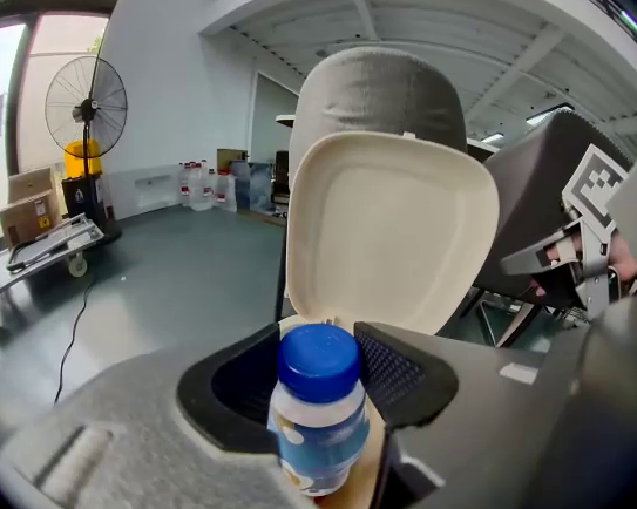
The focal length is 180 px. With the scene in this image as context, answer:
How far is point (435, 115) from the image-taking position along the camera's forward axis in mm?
173

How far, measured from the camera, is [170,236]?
3.849ft

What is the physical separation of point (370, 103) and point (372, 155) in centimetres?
13.6

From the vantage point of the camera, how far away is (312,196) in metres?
0.162

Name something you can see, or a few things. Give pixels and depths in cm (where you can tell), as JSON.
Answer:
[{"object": "raised lid", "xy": [394, 235], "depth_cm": 16.2}, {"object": "bottle", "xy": [319, 418]}]

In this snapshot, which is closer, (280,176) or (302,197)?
(302,197)

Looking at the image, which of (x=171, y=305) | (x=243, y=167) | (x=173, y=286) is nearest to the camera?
(x=171, y=305)

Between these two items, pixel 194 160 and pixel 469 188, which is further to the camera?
pixel 194 160

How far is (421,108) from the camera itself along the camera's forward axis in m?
0.171

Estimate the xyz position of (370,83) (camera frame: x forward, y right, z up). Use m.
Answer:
(0.170, 0.070, 0.225)

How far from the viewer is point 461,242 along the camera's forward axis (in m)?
0.139

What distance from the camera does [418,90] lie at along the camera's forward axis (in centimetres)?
15.7

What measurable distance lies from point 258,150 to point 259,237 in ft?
8.843

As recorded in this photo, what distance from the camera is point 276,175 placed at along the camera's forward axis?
3470 mm

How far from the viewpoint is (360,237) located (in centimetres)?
17.4

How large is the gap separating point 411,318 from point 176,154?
2.803 m

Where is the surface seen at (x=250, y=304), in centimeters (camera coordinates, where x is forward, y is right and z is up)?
(76.5, -30.5, -22.9)

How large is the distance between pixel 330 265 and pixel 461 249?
0.444 feet
